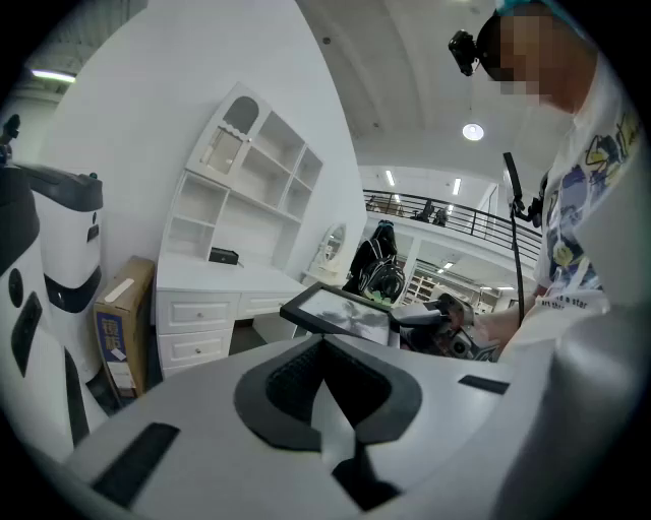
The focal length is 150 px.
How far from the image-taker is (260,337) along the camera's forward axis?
172.1cm

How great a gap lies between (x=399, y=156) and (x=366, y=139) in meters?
1.04

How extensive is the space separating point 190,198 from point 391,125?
16.439 feet

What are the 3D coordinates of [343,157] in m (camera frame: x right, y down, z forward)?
(0.247, -1.289, 1.718)

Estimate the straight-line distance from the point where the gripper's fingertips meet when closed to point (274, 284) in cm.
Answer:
96.9

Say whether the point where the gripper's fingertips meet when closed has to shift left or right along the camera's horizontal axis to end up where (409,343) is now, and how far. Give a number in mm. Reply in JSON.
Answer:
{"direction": "right", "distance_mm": 122}

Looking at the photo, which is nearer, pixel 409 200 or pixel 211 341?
pixel 211 341

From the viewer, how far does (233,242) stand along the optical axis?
1.13m

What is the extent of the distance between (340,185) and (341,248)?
91.4 centimetres

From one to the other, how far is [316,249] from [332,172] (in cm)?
95.4

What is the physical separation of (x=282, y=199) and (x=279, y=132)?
55.3cm

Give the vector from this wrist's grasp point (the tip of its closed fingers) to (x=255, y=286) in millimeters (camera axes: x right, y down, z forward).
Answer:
(-403, 104, 737)

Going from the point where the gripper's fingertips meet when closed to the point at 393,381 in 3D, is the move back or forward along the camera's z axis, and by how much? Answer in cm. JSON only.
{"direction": "back", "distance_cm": 5.8}

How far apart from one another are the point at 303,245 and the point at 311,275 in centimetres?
41.8

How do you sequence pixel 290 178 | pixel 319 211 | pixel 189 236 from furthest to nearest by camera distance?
pixel 319 211 → pixel 290 178 → pixel 189 236

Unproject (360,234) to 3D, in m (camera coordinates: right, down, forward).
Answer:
(0.663, -0.467, 2.691)

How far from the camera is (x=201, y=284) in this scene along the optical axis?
0.58 meters

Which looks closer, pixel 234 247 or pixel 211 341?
pixel 211 341

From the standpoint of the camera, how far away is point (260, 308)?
2.832 feet

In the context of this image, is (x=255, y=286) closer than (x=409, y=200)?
Yes

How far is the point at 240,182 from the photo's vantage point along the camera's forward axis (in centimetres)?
99.8

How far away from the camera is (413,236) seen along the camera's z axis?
12.191 ft

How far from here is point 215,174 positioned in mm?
680

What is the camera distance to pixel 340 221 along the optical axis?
208.5 cm

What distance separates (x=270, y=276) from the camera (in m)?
1.13

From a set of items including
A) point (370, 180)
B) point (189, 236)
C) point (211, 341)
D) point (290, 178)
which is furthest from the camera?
point (370, 180)

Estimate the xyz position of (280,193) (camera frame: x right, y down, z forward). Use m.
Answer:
(-0.351, -0.540, 1.162)
